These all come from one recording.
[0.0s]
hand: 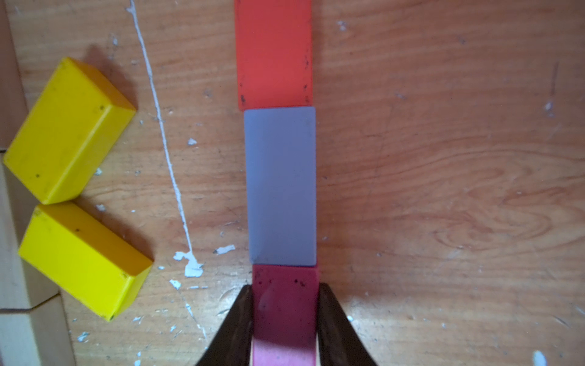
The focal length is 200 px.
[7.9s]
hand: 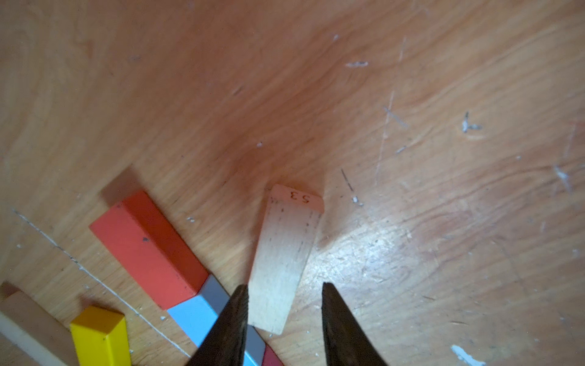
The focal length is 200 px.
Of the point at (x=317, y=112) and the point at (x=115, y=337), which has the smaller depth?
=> The point at (x=317, y=112), I think.
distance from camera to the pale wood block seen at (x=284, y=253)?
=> It's about 9.7 cm away.
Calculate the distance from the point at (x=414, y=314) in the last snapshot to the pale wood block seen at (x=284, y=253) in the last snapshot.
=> approx 8.4 cm
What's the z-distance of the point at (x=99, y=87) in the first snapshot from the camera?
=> The point at (x=99, y=87) in the first snapshot sits about 9.2 cm away.
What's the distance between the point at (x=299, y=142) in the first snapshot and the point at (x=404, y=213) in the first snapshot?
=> Estimated: 5.9 cm.
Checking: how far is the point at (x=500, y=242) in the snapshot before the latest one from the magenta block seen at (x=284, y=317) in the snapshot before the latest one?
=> Looks like 10.0 cm.
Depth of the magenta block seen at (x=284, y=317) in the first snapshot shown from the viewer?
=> I'd estimate 8.3 cm.
